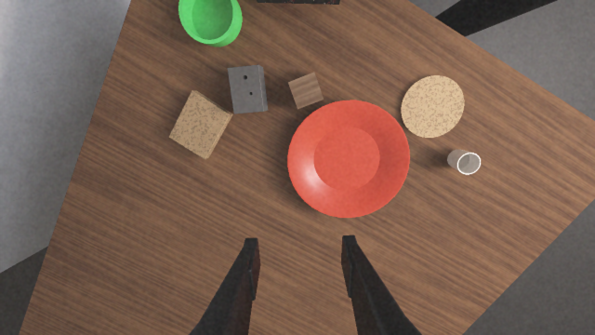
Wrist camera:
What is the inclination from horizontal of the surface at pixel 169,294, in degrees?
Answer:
Approx. 0°.
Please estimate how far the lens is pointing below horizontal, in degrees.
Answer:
Approx. 75°.
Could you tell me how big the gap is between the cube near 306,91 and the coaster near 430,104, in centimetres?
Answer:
Approx. 11.2 cm.
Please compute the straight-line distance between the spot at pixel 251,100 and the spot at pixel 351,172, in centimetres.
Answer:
Approx. 18.3 cm.
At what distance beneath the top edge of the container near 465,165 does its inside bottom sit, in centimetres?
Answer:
Approx. 2.4 cm.
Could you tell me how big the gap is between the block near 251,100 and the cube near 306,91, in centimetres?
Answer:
Approx. 3.7 cm.
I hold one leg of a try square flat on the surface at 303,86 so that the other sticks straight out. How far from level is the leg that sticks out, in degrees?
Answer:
Approx. 90°.
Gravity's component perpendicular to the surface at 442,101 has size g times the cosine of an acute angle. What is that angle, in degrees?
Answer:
Approx. 0°.
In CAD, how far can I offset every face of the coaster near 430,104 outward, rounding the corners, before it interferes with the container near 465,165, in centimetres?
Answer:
Approx. 3.1 cm.
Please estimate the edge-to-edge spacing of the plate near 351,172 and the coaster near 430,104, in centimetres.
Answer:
Approx. 2.0 cm.
